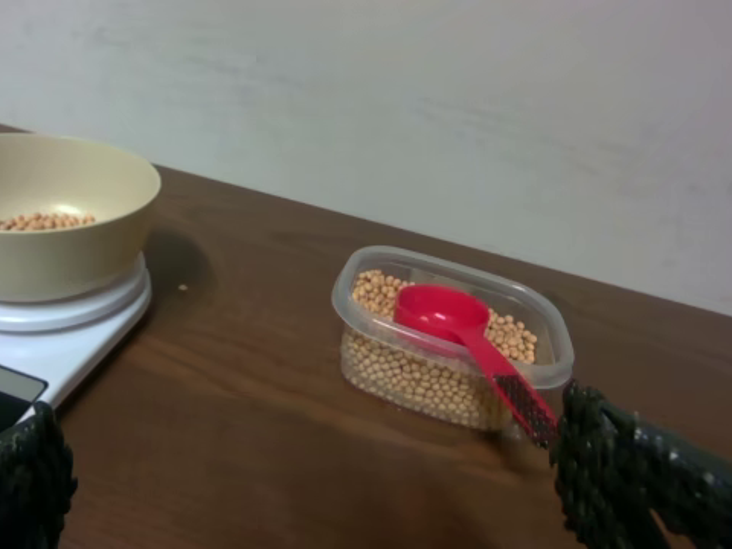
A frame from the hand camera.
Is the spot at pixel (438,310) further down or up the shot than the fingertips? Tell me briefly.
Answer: The spot at pixel (438,310) is further up in the shot.
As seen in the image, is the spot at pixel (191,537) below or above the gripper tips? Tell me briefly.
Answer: The spot at pixel (191,537) appears below the gripper tips in the image.
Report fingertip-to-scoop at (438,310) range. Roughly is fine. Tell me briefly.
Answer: About 28 centimeters.
